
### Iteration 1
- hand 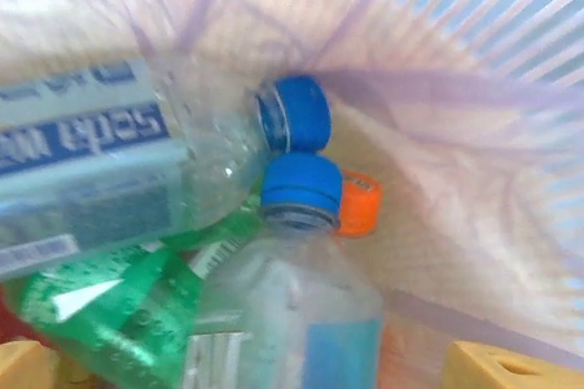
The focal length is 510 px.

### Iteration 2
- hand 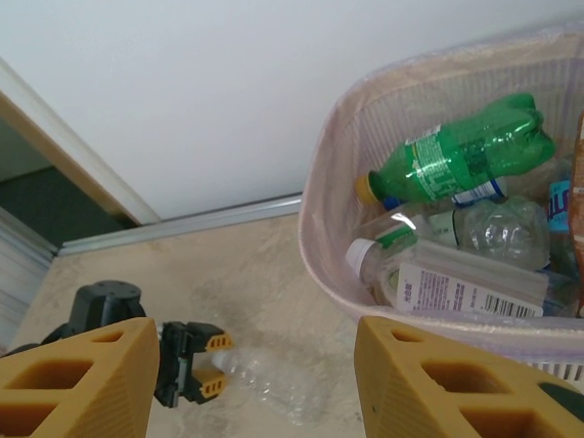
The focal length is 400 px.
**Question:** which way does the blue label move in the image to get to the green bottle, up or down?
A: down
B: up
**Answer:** B

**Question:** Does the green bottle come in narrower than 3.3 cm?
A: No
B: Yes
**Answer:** A

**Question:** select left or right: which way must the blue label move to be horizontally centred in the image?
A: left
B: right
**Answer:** A

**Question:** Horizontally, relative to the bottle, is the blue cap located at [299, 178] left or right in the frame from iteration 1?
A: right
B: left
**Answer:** A

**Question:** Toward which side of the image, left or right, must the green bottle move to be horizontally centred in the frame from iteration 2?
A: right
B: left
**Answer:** B

